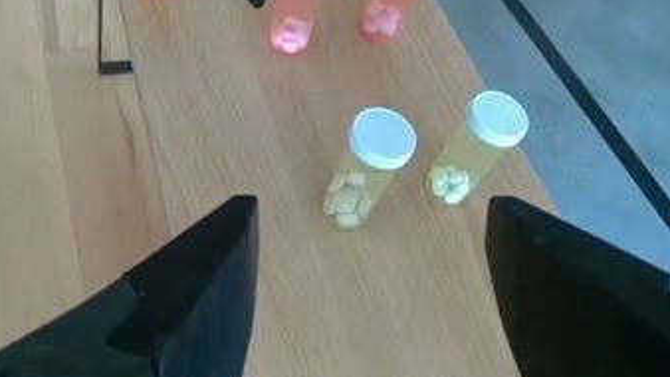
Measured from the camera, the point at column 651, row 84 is 2.07 m away.
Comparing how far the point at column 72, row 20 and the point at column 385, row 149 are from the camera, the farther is the point at column 72, row 20.
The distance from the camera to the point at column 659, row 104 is 2.02 m.
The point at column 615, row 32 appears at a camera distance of 2.18 m.
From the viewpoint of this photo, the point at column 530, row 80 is 1.92 m away.
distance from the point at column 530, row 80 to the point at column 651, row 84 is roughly 0.45 m
